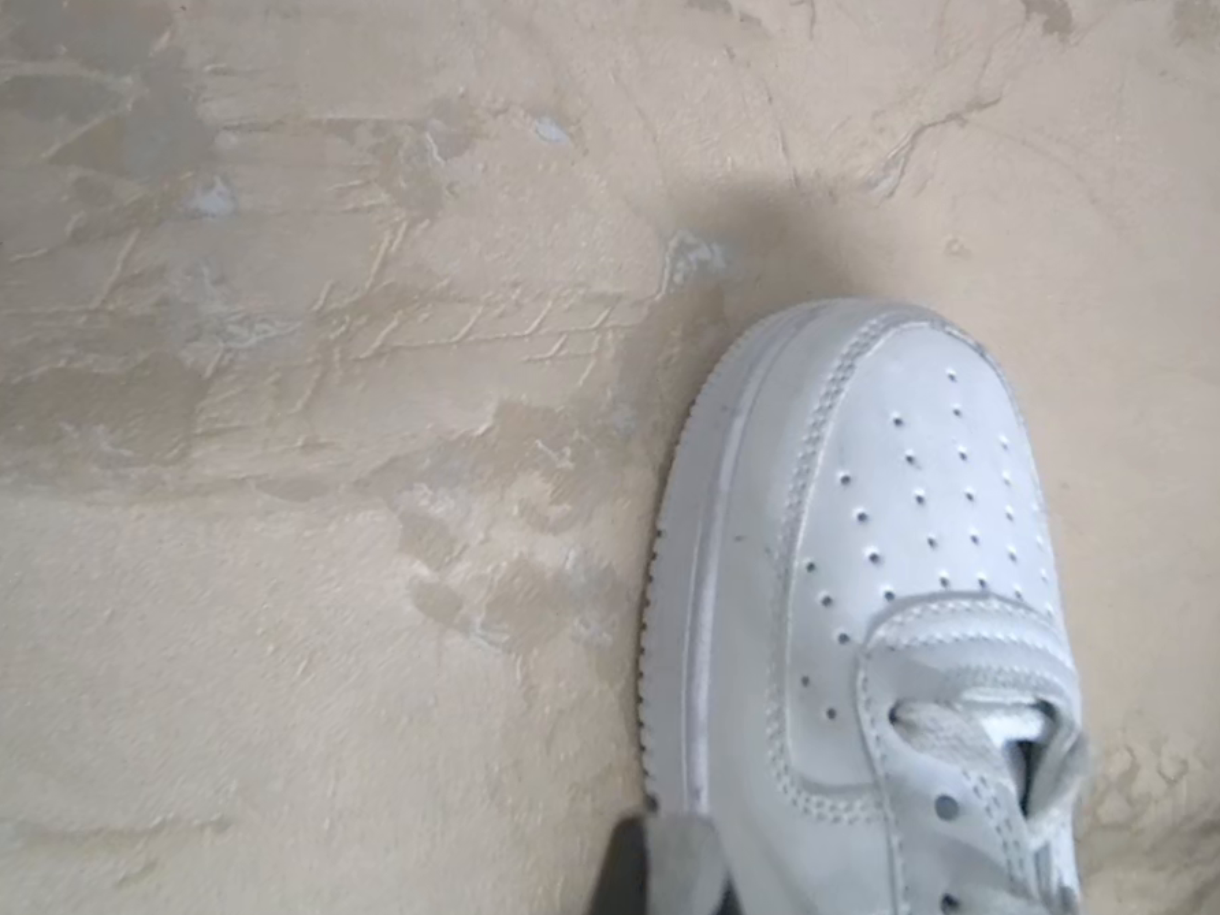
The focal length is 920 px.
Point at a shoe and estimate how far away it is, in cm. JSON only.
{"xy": [860, 715], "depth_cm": 16.0}
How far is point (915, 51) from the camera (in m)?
0.28
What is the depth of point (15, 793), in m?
0.16
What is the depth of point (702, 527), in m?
0.20
